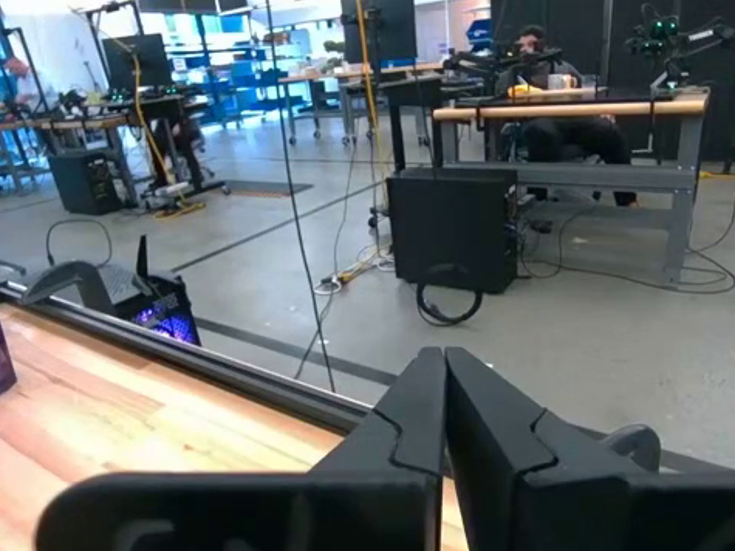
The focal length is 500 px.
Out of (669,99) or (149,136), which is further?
(149,136)

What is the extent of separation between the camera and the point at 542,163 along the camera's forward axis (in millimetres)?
2455

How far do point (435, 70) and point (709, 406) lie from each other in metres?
2.23

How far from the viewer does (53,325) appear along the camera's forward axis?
663 millimetres

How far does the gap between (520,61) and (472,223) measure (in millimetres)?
993

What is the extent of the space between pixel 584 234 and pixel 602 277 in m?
0.58

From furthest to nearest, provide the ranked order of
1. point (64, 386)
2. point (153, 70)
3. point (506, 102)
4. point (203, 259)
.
point (153, 70), point (203, 259), point (506, 102), point (64, 386)

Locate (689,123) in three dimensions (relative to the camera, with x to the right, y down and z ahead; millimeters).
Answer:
(1426, -675, 2123)

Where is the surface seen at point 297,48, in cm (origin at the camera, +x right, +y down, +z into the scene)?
(-68.5, -227.1, 511.9)

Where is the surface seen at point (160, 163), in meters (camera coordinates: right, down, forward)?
(-1.930, -1.050, 4.870)

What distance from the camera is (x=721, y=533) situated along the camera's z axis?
0.04 metres

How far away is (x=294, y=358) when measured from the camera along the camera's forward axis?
2113 millimetres

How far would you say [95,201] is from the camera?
4825 mm

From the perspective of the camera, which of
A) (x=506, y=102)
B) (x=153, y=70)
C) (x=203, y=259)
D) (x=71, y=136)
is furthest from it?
(x=71, y=136)

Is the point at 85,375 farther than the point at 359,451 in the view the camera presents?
Yes

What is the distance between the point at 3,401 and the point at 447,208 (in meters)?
2.07

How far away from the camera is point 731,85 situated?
3.51 meters

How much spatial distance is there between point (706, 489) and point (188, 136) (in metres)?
5.28

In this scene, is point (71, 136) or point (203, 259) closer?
point (203, 259)

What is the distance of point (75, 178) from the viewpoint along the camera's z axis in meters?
4.82

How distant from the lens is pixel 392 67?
2.88 metres

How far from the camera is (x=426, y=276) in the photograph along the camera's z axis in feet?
8.44

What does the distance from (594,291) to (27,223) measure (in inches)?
187.03
